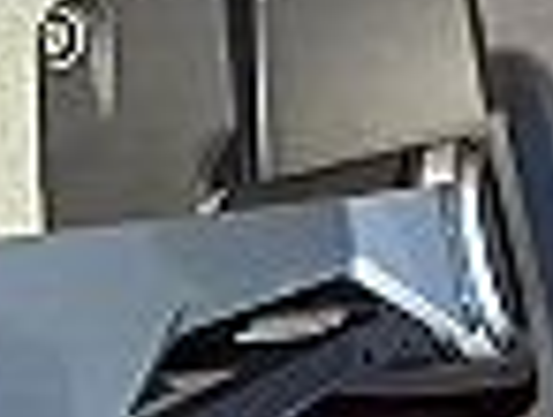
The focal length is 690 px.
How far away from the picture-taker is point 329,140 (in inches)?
20.29

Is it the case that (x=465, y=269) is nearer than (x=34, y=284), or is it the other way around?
(x=34, y=284)

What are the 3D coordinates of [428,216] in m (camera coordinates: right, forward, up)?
(0.072, 0.326, -0.003)

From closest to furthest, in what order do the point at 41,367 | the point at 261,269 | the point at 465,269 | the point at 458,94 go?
the point at 41,367 → the point at 261,269 → the point at 465,269 → the point at 458,94

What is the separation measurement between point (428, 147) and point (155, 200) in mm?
264

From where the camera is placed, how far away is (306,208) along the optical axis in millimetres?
253

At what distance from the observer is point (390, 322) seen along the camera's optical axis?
1.005ft

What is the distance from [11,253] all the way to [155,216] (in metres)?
0.411

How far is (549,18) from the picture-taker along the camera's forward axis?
403 millimetres

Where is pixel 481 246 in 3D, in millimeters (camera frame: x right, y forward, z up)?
(100, 338, -18)

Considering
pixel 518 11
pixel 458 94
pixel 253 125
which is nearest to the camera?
pixel 518 11

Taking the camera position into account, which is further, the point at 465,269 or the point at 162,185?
the point at 162,185

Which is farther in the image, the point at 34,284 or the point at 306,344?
the point at 306,344

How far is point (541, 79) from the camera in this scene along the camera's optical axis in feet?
1.306

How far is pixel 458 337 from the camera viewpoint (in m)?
0.338

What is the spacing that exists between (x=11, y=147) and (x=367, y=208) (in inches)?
35.78

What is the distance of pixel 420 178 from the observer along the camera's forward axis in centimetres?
35.4

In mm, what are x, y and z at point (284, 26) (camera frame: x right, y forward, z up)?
(6, 552, 149)

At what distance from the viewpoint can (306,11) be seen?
543 mm

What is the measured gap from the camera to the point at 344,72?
1.690 feet

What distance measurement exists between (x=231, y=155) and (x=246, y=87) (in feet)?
0.189

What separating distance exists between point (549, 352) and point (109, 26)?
0.446 meters

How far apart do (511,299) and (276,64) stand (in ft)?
0.915
